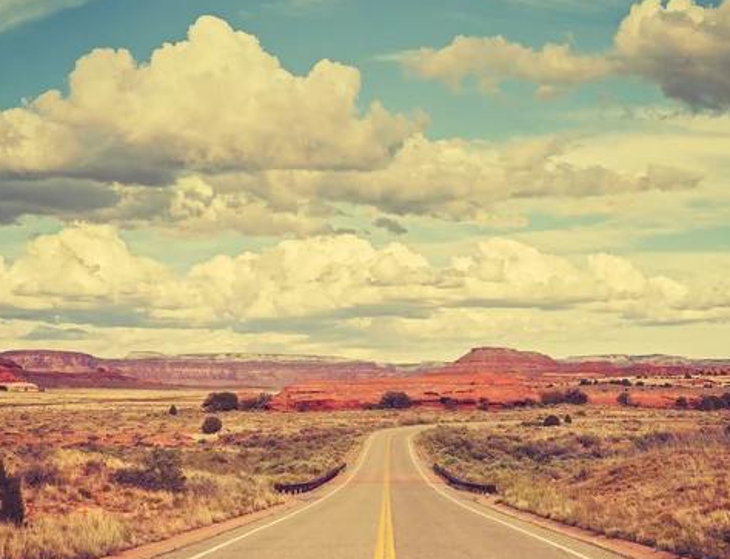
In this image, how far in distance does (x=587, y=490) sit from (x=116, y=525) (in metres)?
15.7

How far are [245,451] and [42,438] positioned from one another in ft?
53.4

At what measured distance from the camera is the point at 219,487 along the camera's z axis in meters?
29.0

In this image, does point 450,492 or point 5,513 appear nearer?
point 5,513

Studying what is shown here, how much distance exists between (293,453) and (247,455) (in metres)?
4.20

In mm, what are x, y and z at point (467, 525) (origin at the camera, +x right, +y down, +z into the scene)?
(2634, 6340, 20608)

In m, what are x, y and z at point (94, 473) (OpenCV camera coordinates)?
(-8.88, 6.41, 27.00)

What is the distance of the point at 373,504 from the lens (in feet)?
93.3

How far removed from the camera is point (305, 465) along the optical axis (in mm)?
47269

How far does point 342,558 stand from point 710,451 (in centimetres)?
1771

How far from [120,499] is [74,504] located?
1771 mm

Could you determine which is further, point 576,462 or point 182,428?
point 182,428

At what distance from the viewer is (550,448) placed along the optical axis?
51842mm

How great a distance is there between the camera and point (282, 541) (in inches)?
677

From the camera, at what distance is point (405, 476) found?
44099mm

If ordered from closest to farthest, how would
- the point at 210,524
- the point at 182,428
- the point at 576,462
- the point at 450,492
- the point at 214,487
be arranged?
the point at 210,524
the point at 214,487
the point at 450,492
the point at 576,462
the point at 182,428

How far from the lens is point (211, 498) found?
26297mm

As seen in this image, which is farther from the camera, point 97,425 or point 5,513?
point 97,425

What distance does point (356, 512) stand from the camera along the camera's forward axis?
2525cm

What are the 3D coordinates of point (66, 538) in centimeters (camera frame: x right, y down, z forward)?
(-571, 498, 1576)

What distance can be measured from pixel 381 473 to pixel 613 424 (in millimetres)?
37531

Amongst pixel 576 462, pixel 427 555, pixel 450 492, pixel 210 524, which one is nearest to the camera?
pixel 427 555

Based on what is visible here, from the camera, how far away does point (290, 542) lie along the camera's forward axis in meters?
16.9
